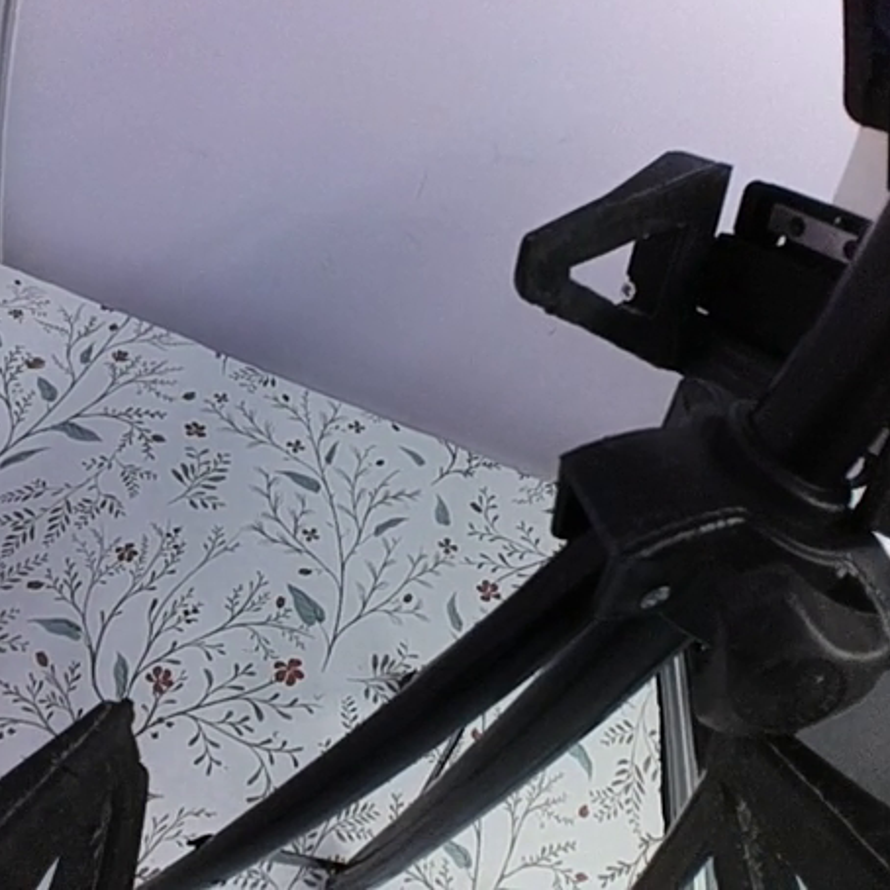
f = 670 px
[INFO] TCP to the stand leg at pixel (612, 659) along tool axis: 13 mm
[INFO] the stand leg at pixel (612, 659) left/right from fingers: 32 mm to the right
